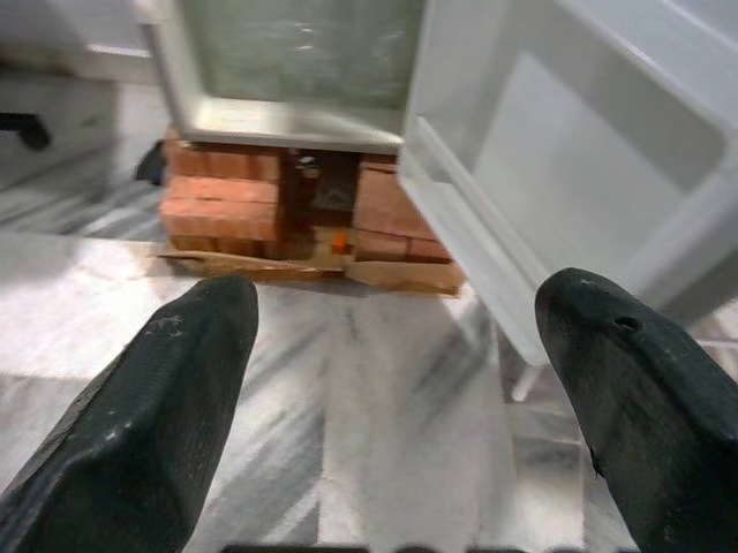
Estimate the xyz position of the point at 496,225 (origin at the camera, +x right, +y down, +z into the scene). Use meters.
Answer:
(0.154, -0.063, 0.574)

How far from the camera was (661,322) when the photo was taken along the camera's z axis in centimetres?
7.2

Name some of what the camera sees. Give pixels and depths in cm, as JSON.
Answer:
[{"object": "bricks", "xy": [218, 209], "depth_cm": 85.2}]

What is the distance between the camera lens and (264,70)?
2.643ft

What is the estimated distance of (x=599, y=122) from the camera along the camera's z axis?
1.390 ft

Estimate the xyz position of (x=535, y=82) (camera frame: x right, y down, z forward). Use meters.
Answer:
(0.174, -0.205, 0.490)

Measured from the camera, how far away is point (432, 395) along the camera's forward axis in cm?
83.5

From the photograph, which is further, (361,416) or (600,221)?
(361,416)

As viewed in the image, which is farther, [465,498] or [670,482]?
[465,498]

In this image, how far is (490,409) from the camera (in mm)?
831

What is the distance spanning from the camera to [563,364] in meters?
0.09

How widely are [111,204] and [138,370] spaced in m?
1.07

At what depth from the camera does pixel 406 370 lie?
85.4 cm

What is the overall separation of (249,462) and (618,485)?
0.76 meters

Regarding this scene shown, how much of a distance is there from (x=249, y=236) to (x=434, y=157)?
41.5 cm

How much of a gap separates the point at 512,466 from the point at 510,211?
1.470 ft

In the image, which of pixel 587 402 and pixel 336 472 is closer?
pixel 587 402

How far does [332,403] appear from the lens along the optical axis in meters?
0.81
